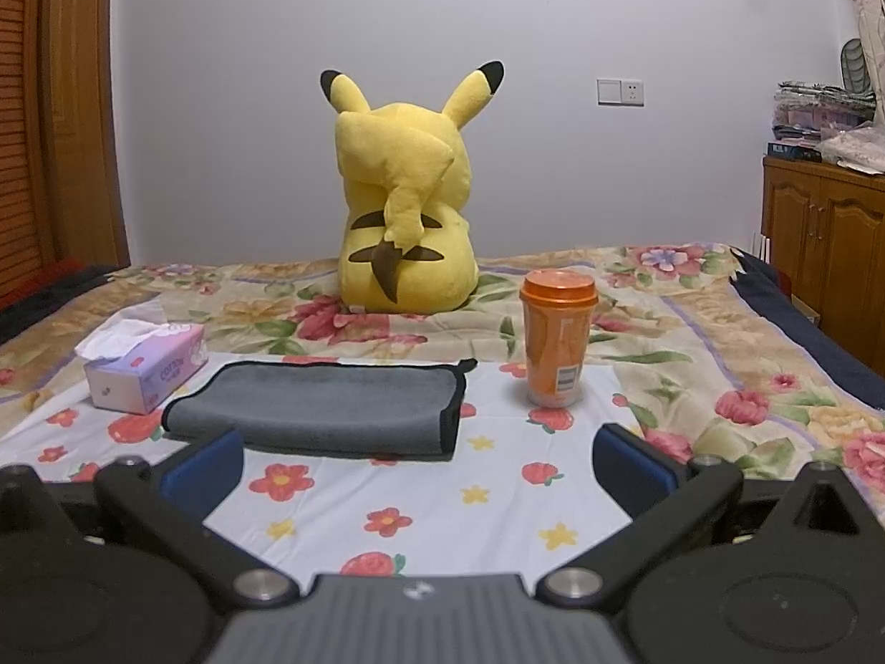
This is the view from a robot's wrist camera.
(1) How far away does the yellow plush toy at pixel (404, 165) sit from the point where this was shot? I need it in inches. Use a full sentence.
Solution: Along the camera's viewing axis, the yellow plush toy at pixel (404, 165) is 31.3 in out.
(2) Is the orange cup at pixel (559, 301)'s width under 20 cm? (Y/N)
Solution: Y.
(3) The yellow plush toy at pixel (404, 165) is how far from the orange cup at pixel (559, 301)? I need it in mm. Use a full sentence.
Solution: Going straight from the orange cup at pixel (559, 301) to the yellow plush toy at pixel (404, 165) covers 397 mm.
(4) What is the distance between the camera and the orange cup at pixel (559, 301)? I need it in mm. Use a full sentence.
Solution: The orange cup at pixel (559, 301) lies at roughly 498 mm from the camera.
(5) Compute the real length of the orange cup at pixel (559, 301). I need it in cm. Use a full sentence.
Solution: The span of the orange cup at pixel (559, 301) along its longest direction is 14.4 cm.
